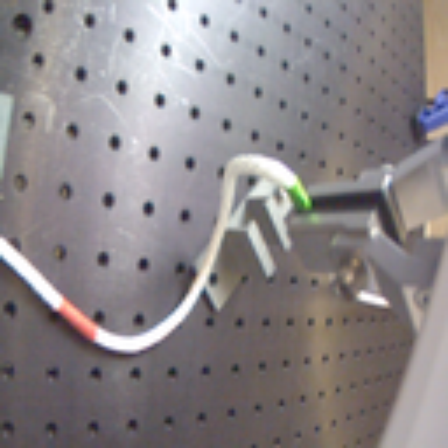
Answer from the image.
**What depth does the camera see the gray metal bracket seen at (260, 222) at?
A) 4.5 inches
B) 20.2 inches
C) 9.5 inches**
C) 9.5 inches

